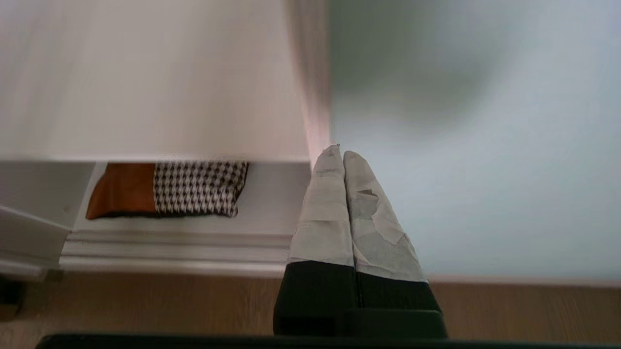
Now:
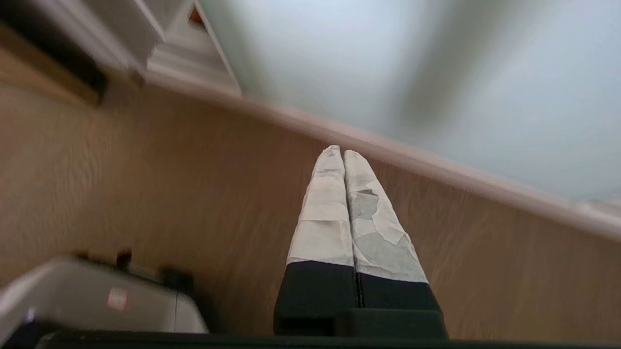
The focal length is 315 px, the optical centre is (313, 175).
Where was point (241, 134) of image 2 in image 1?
[168, 295]
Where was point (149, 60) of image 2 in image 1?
[61, 257]
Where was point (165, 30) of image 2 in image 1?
[70, 224]
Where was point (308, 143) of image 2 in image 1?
[233, 282]
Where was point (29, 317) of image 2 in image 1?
out of view
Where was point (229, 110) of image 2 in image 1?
[152, 275]
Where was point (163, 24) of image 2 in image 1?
[66, 222]
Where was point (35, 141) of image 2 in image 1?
out of view
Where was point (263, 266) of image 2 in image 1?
out of view
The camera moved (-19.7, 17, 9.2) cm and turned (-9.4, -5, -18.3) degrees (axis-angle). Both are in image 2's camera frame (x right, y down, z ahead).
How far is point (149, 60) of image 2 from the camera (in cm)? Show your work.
Same point in image 1: (61, 257)
Lens distortion: small
Without the rotation = (61, 257) rotated by (9.4, 5, 18.3) degrees = (101, 129)
Shift in y = 129 - 60 = 69 px
Pixels from centre = 129 - 175 = -46 px
Depth = (focal length * move down - pixels from centre * move ahead) / shift = (315 * 17 - (-46) * 9.2) / 69 = (5355 - (-423.2)) / 69 = 5778.2 / 69 = 83.7 cm
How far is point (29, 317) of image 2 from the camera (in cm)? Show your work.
Same point in image 1: out of view, so can't triangulate
Depth by eye ≈ 50.3 cm
